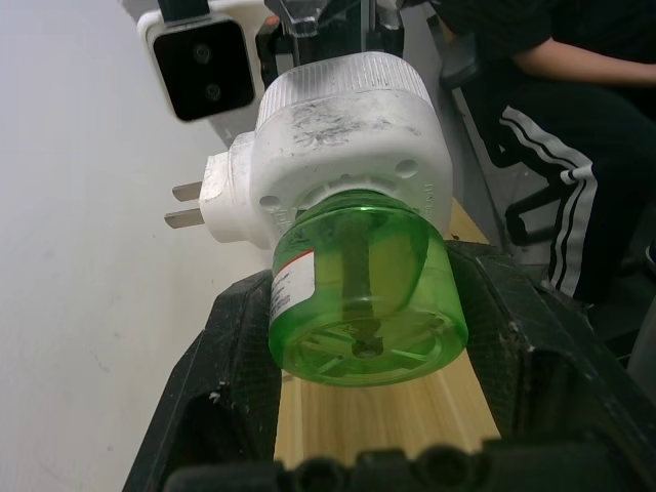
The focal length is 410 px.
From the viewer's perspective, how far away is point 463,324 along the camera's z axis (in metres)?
0.074

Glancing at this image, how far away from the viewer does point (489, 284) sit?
0.074 metres

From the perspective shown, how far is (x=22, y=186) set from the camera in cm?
29.7

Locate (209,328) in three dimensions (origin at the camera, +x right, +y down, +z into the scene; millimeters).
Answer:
(-23, 15, 74)

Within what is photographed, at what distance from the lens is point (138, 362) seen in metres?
0.322

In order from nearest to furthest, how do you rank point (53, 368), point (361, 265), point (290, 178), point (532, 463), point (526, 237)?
point (532, 463)
point (361, 265)
point (290, 178)
point (53, 368)
point (526, 237)

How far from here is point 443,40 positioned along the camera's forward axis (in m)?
0.842

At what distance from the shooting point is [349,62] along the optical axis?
110 millimetres

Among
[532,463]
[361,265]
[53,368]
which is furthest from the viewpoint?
[53,368]

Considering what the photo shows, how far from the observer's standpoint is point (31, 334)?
25.3 centimetres

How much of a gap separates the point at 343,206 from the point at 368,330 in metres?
0.026

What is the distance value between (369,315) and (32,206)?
1.075 ft

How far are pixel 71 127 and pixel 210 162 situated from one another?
1.081 ft

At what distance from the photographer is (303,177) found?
96 mm

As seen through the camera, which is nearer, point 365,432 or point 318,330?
point 318,330

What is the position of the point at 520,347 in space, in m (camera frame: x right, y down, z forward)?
(0.029, 0.015, 0.061)

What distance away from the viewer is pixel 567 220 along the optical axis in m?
0.788

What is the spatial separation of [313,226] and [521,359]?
45mm

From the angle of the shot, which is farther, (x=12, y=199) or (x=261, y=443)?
(x=12, y=199)

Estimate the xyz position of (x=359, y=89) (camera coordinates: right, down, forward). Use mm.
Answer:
(7, -40, 103)

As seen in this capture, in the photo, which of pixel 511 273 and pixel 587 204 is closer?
pixel 511 273

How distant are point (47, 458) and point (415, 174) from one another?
267 millimetres

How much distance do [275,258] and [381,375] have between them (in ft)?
0.116
